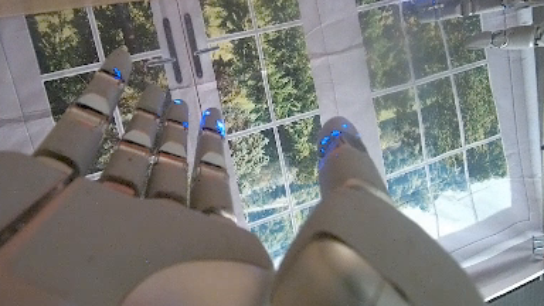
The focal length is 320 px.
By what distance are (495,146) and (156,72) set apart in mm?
946

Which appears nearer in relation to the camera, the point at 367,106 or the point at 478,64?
the point at 367,106

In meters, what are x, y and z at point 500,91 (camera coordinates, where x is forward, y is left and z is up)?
(0.988, -0.625, 0.165)

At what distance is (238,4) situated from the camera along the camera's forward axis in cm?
65.6

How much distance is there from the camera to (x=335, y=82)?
776 mm

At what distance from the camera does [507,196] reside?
1.048 meters

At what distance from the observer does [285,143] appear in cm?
74.6

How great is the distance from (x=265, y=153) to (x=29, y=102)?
1.604 ft

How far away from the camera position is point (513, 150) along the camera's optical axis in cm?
103.4

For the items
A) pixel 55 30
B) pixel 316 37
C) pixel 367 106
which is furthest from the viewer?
pixel 367 106

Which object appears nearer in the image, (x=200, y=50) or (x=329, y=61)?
(x=200, y=50)

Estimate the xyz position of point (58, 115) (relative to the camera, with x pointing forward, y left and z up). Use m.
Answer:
(0.545, 0.407, 0.065)

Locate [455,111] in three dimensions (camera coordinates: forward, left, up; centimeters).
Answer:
(93.4, -48.0, 10.9)

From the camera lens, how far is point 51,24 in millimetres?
518

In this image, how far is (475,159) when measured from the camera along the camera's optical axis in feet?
3.213

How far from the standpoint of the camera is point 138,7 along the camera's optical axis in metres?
0.574

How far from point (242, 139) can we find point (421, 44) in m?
0.525

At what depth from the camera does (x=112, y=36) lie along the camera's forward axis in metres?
0.563

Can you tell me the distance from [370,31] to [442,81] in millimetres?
253

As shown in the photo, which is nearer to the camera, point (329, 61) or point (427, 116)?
point (329, 61)

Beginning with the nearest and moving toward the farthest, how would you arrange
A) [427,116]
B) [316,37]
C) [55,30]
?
[55,30], [316,37], [427,116]

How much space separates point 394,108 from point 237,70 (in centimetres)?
42.3

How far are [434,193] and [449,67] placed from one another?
0.312m
